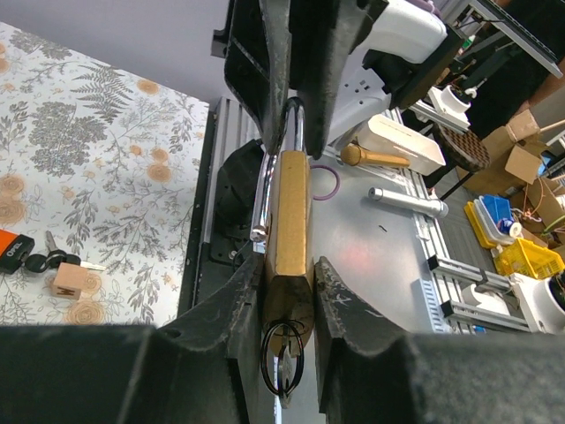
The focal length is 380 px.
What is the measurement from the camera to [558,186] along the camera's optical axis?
3144 mm

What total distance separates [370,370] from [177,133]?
713 mm

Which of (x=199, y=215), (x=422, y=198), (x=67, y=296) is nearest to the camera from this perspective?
(x=67, y=296)

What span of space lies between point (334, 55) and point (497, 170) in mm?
3217

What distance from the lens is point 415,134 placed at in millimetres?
1062

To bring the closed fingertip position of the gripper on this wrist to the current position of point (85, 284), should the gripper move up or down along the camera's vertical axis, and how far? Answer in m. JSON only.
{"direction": "down", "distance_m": 0.071}

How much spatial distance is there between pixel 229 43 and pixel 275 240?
14.6 centimetres

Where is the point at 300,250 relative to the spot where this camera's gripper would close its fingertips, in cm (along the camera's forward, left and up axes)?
(-4.2, -0.3, 0.9)

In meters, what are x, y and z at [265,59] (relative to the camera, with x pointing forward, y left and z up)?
(0.199, 0.009, 0.080)

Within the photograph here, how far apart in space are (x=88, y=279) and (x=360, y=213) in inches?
21.53

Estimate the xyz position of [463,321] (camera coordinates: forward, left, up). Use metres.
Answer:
(0.773, -0.376, -0.227)

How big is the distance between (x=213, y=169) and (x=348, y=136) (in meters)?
0.35

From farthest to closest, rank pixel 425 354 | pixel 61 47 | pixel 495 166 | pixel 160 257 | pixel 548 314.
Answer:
pixel 495 166 > pixel 548 314 > pixel 61 47 > pixel 160 257 > pixel 425 354

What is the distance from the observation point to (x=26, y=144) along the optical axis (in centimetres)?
55.4

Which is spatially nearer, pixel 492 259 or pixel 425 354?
pixel 425 354

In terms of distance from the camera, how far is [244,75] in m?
0.21

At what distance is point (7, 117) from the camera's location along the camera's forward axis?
56.4cm

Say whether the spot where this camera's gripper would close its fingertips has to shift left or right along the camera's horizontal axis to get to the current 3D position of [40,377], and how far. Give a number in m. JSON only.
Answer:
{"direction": "left", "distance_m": 0.022}

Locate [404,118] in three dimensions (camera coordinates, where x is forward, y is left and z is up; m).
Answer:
(1.302, -0.423, 0.322)

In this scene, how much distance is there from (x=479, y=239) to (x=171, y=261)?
2.67m

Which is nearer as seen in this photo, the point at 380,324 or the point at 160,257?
the point at 380,324

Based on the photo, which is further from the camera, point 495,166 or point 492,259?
point 495,166

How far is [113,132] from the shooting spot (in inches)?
25.27

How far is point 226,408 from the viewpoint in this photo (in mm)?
62

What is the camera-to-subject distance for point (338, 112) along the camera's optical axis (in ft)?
1.74

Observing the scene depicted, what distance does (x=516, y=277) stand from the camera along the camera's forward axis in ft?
2.98

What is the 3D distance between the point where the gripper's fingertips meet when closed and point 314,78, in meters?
0.10
